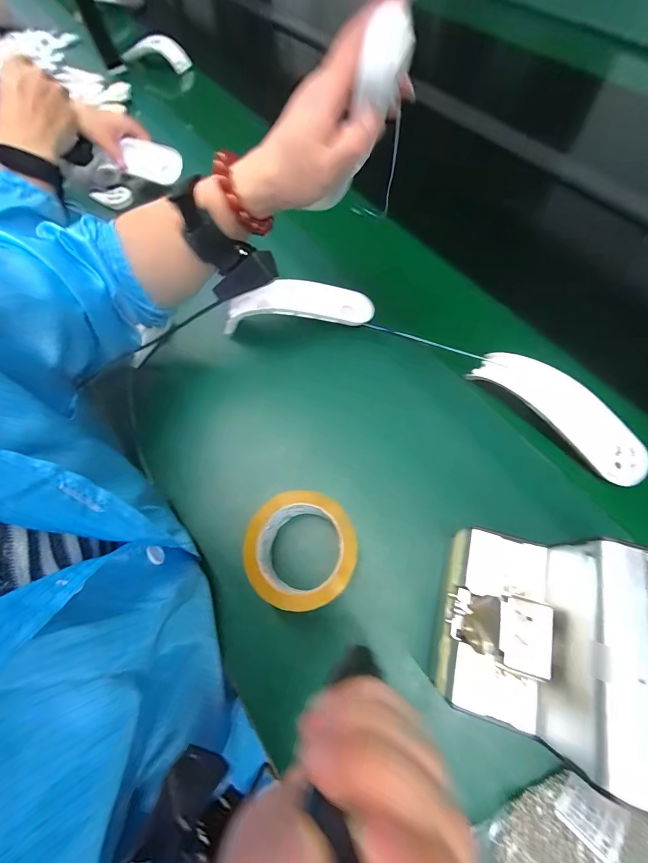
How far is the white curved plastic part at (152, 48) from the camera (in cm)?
84.3
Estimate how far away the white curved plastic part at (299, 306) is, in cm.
45.8
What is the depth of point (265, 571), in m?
0.307
